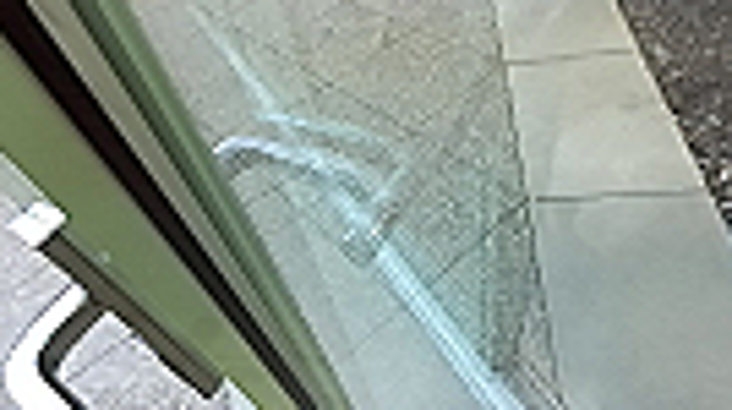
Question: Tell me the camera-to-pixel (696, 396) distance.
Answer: 97.2 centimeters

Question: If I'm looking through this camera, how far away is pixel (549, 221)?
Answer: 126.7 centimeters

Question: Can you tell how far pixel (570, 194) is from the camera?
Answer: 130.3 centimeters

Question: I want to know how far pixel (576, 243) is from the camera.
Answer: 121.1 centimeters

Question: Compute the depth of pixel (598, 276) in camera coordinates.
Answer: 114.8 centimeters

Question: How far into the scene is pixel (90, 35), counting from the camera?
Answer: 21.3 centimeters

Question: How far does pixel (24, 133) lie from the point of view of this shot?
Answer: 19.5 centimeters

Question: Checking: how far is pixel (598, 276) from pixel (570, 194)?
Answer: 25.1 centimeters

